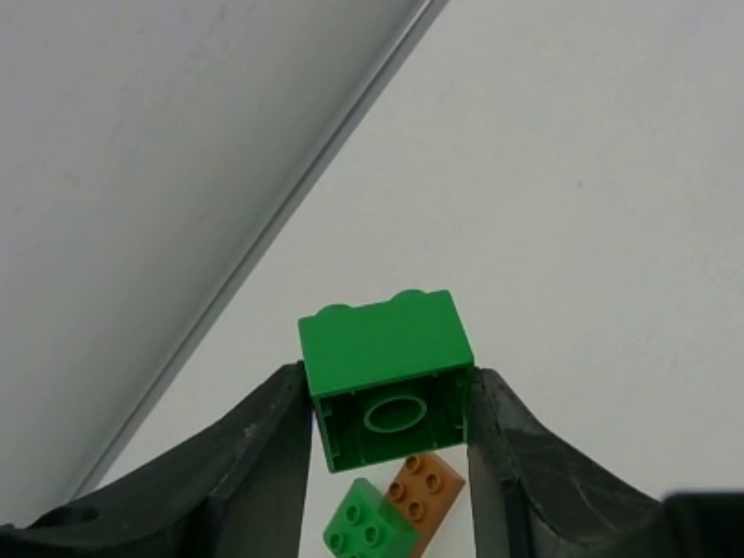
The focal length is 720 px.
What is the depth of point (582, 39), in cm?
38.1
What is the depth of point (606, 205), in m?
0.338
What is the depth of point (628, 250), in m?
0.323
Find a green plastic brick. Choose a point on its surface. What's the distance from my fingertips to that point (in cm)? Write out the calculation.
Where the fingertips would meet: at (387, 383), depth ≈ 14.9 cm
Green plastic brick: at (387, 363), depth ≈ 13.1 cm
Forward = object depth - fingertip depth = 13.1 - 14.9 = -1.8 cm
Right of the fingertips ≈ 0.1 cm
Down from the fingertips ≈ -0.6 cm
Total distance = √(forward² + right² + down²) = √((-1.8)² + 0.1² + (-0.6)²) = 1.9 cm
